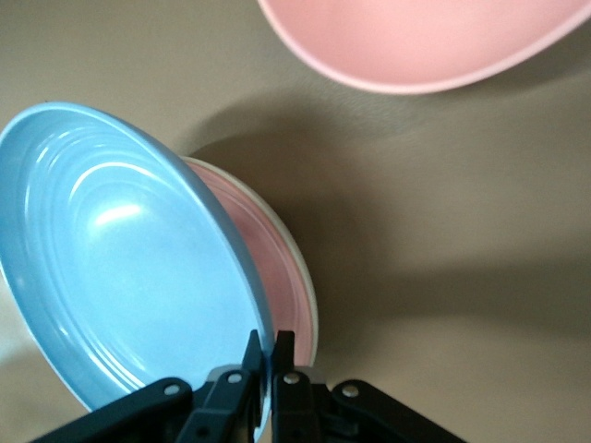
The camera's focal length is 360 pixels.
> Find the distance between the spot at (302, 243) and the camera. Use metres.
0.233 metres.
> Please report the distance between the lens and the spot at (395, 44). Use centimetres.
16.0 centimetres.
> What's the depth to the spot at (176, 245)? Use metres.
0.192 metres.
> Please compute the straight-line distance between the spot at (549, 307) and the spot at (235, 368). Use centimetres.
15.4 centimetres.
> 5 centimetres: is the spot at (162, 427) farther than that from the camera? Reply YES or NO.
YES.
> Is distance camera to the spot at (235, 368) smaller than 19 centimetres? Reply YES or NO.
YES.
